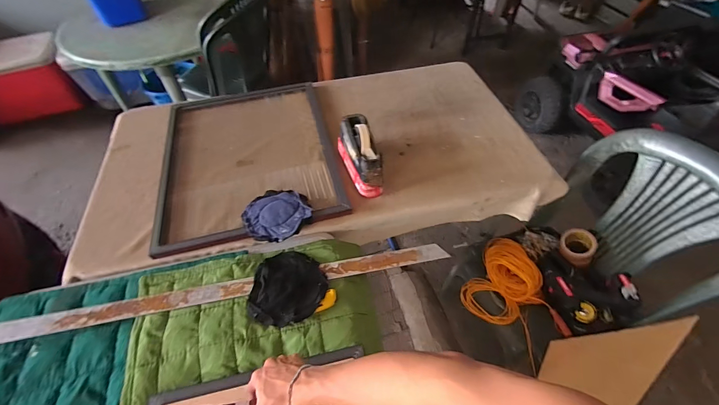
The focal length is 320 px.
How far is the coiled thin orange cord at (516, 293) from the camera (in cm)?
100.7
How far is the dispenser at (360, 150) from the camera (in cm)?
84.0
